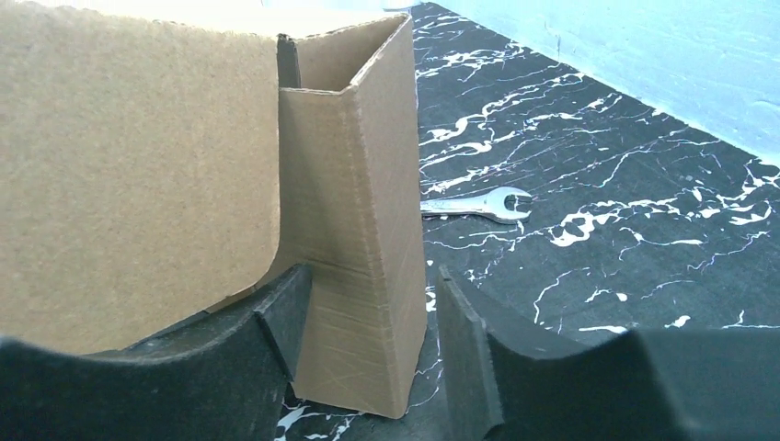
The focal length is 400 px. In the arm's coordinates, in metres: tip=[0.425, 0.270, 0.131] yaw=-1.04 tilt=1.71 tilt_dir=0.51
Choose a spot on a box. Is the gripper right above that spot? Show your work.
Box: at (196, 178)
Where the gripper would land: (369, 271)
Gap right in the image ~ -0.030 m
Gap up in the image ~ -0.025 m, after correcting for the viewing angle (in raw pixels, the point is above the landing spot)
Image right, in the arm's axes = (cos(yaw), sin(yaw)) = (cos(-1.04), sin(-1.04)) = (0.506, -0.862)
Image up, in the arm's axes = (-sin(yaw), cos(yaw)) = (0.862, 0.506)
Move = gap right * image right + gap up * image up = -0.030 * (0.506, -0.862) + (-0.025) * (0.862, 0.506) = (-0.037, 0.013) m
Goal = tip + move = (0.425, 0.270) + (-0.037, 0.013) = (0.388, 0.283) m
Distance to move = sqrt((-0.037)**2 + 0.013**2) = 0.039 m
Lined up (within 0.02 m)? 0.039 >= 0.02, so no
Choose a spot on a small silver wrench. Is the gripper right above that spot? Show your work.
Small silver wrench: at (486, 206)
Where the gripper would land: (369, 271)
Gap right in the image ~ 0.077 m
Gap up in the image ~ 0.146 m
Image right, in the arm's axes = (cos(yaw), sin(yaw)) = (cos(-1.04), sin(-1.04)) = (0.506, -0.862)
Image up, in the arm's axes = (-sin(yaw), cos(yaw)) = (0.862, 0.506)
Move = gap right * image right + gap up * image up = 0.077 * (0.506, -0.862) + 0.146 * (0.862, 0.506) = (0.165, 0.008) m
Goal = tip + move = (0.425, 0.270) + (0.165, 0.008) = (0.590, 0.278) m
Distance to move = sqrt(0.165**2 + 0.008**2) = 0.165 m
Lined up (within 0.02 m)? 0.165 >= 0.02, so no
